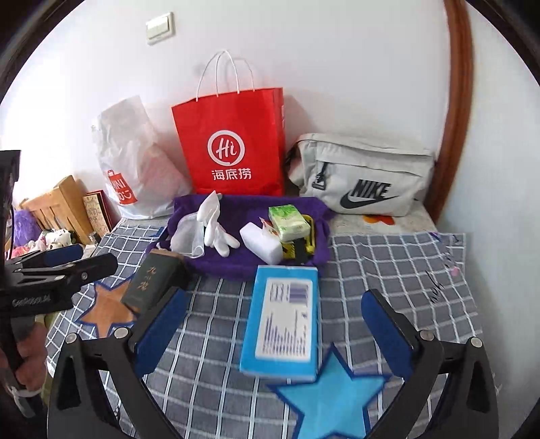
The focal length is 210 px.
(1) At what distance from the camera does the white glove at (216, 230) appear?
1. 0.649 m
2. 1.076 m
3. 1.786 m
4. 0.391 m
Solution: 4.
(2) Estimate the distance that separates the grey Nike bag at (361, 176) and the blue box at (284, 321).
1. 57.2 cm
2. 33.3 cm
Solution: 2.
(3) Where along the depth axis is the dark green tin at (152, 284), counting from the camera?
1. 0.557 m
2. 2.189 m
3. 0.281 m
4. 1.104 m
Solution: 3.
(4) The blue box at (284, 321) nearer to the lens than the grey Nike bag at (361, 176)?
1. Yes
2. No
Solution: 1.
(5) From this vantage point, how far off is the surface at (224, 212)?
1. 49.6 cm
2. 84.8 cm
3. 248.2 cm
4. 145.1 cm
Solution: 1.
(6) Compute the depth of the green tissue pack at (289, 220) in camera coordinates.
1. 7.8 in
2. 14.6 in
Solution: 2.
